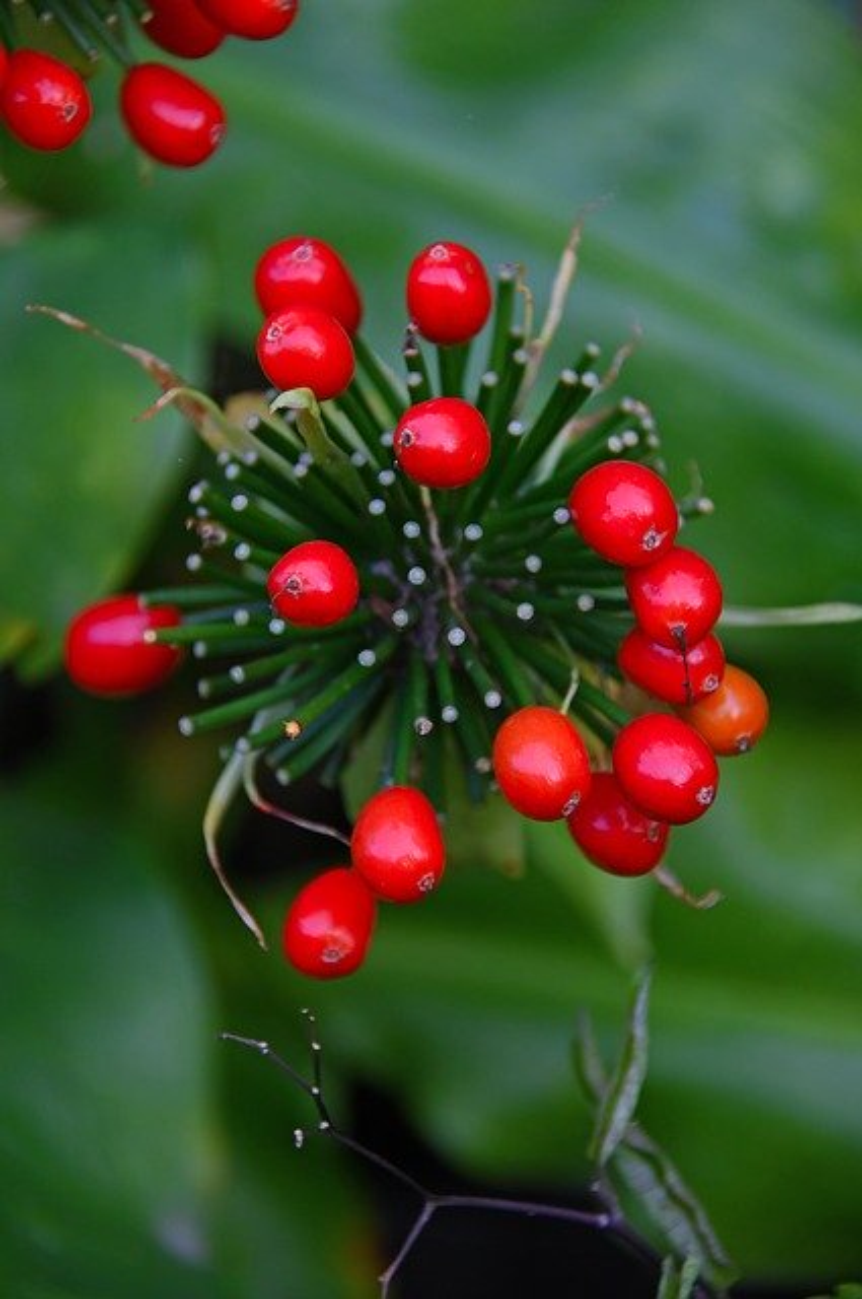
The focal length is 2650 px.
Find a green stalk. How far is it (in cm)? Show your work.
Pixel: (544, 431)
Edges: (497, 498), (579, 376)
Apparent size = sqrt((579 - 497)^2 + (498 - 376)^2) = 147 px
Real size: about 1.4 cm
Depth = focal length * real size / apparent size = 2650 * 1.4 / 147 = 25.2 cm
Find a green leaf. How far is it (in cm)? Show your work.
Pixel: (623, 1082)
Edges: (601, 1168), (648, 971)
Apparent size = sqrt((648 - 601)^2 + (1168 - 971)^2) = 203 px
Real size: about 1.9 cm
Depth = focal length * real size / apparent size = 2650 * 1.9 / 203 = 24.8 cm
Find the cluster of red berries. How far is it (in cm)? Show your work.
Pixel: (439, 589)
Edges: (256, 272), (609, 869)
Apparent size = sqrt((609 - 256)^2 + (869 - 272)^2) = 694 px
Real size: about 6.5 cm
Depth = focal length * real size / apparent size = 2650 * 6.5 / 694 = 24.8 cm
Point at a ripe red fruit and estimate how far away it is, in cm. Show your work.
Pixel: (398, 845)
Edges: (392, 786), (404, 902)
Apparent size = sqrt((404 - 392)^2 + (902 - 786)^2) = 117 px
Real size: about 1.0 cm
Depth = focal length * real size / apparent size = 2650 * 1.0 / 117 = 22.6 cm
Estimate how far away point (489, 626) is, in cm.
25.0
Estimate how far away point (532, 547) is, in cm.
25.2
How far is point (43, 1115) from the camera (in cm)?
31.4
